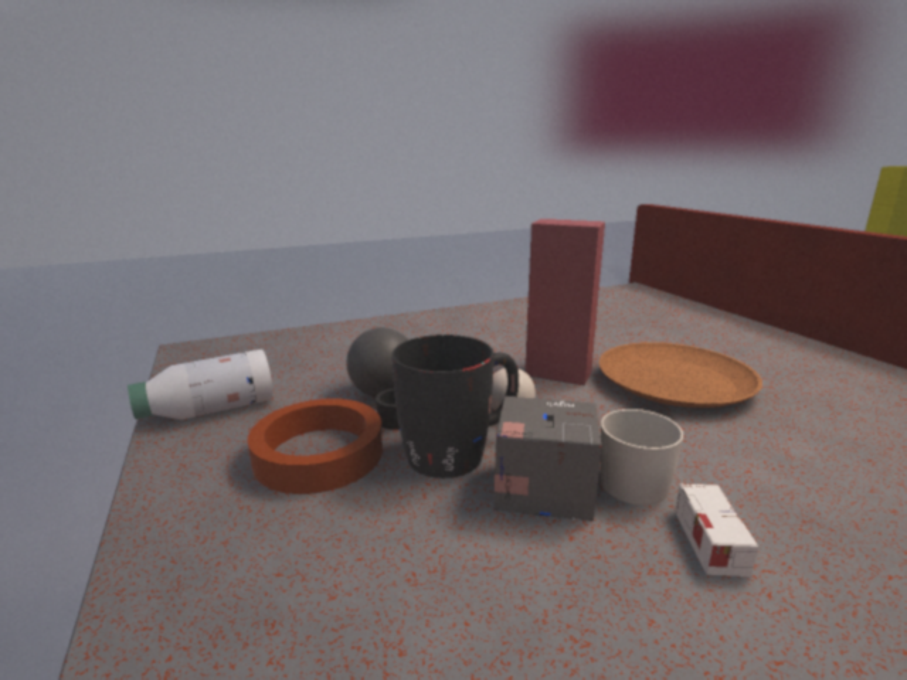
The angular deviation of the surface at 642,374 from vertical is 90 deg.
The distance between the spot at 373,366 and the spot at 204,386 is 14 centimetres.
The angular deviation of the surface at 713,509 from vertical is 90 deg.
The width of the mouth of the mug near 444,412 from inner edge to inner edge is 7 centimetres.
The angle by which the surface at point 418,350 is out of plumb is 0 deg.
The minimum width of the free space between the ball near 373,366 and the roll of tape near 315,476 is 3 centimetres.
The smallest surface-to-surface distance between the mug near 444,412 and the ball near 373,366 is 6 centimetres.
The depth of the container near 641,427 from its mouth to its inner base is 4 centimetres.
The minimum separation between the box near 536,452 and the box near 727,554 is 5 centimetres.
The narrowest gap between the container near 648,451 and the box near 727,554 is 1 centimetre.
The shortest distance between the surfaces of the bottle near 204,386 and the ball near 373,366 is 7 centimetres.
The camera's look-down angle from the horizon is 20 deg.
